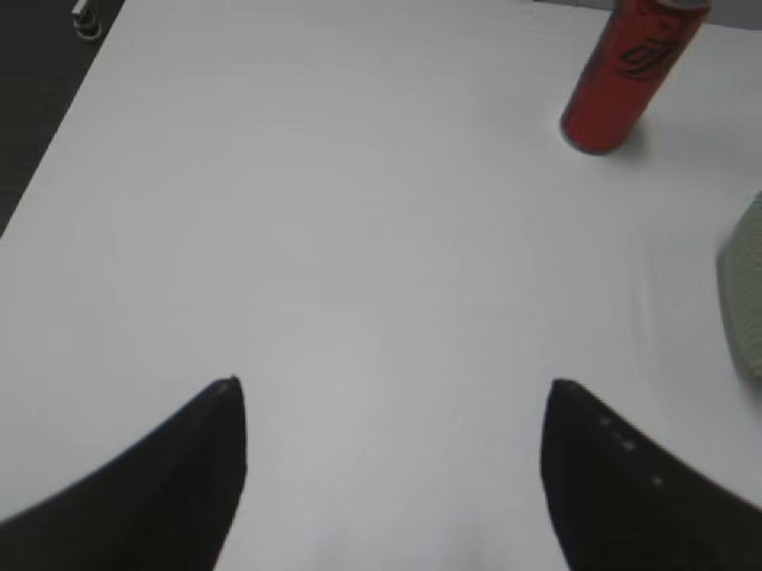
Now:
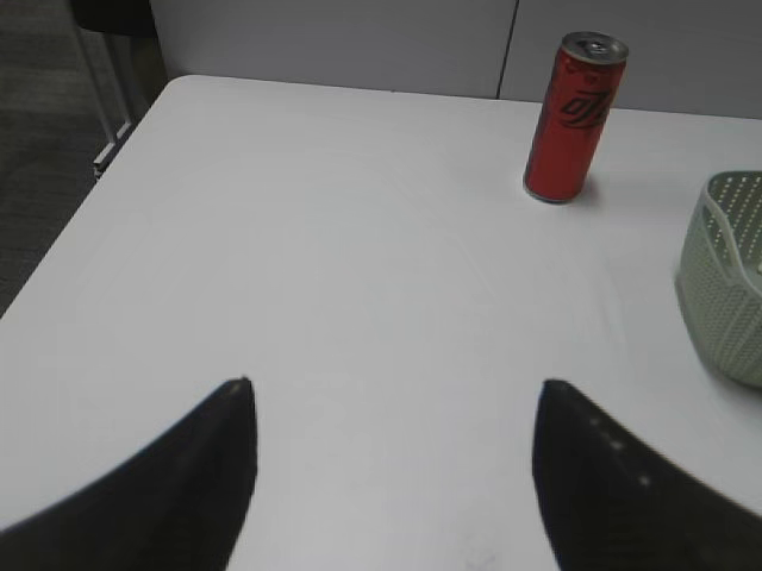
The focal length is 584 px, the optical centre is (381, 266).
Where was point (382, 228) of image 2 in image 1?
[400, 186]
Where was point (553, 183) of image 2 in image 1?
[596, 135]
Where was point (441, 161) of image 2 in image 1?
[468, 92]
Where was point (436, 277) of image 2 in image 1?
[457, 253]
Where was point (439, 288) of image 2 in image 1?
[461, 267]
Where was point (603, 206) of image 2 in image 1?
[649, 159]
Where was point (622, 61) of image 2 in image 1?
[703, 6]
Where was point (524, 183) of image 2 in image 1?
[561, 127]
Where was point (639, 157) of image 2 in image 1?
[696, 92]
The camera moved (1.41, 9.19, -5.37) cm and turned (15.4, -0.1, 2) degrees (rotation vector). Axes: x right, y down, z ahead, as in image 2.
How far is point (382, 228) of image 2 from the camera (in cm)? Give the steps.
In image 1: (400, 186)
Lens distortion: small
Without the rotation = (400, 186) rotated by (-15.4, 0.1, -2) degrees = (401, 343)
Parallax in y = 343 - 228 = 115 px
Pixels from centre = 343 - 266 = 77 px
Depth = (focal length · move down - pixels from centre · move ahead) / parallax = (584 · 9.19 - 77 · (-5.37)) / 115 = (5366.96 - (-413.49)) / 115 = 5780.45 / 115 = 50.3 cm
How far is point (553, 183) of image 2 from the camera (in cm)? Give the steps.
In image 1: (596, 135)
Lens distortion: small
Without the rotation = (596, 135) rotated by (-15.4, 0.1, -2) degrees = (590, 287)
Parallax in y = 287 - 183 = 104 px
Pixels from centre = 287 - 266 = 21 px
Depth = (focal length · move down - pixels from centre · move ahead) / parallax = (584 · 9.19 - 21 · (-5.37)) / 104 = (5366.96 - (-112.77)) / 104 = 5479.73 / 104 = 52.7 cm
